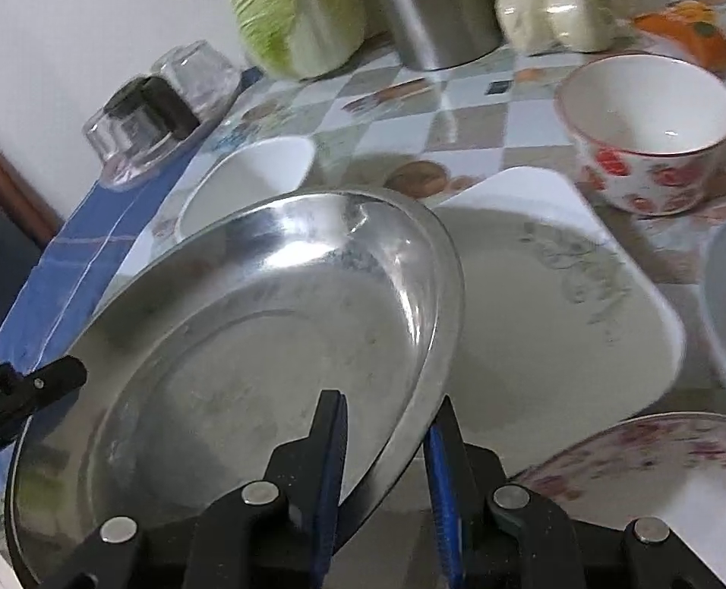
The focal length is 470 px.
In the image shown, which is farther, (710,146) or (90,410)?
(90,410)

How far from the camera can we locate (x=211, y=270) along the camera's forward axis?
0.245 metres

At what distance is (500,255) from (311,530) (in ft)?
0.706

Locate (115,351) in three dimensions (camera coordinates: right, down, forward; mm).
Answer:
(-139, 33, 234)

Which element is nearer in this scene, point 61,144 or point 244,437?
point 244,437

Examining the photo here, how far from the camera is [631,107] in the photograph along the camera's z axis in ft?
0.882

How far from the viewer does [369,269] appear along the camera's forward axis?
0.648 feet

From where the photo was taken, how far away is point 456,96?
0.398 metres

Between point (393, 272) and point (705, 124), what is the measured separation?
0.237 m

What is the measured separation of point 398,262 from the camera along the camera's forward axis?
0.604ft

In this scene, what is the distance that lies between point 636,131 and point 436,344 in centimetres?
26.4

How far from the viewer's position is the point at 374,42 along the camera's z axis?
1.842 ft

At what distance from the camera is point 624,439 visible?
0.162 meters

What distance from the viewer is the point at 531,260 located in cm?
25.0

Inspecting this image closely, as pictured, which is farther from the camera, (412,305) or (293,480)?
(412,305)

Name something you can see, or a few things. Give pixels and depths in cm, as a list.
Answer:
- pink-rose patterned plate (714,537): 13.3 cm
- red-flowered bowl (648,135): 27.5 cm
- steel plate (249,350): 20.8 cm
- small white square bowl (257,182): 37.7 cm
- white square plate (569,295): 22.7 cm

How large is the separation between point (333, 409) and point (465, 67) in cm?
43.2

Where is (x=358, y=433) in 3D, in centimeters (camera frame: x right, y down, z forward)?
(-0.2, 4.6, 15.1)
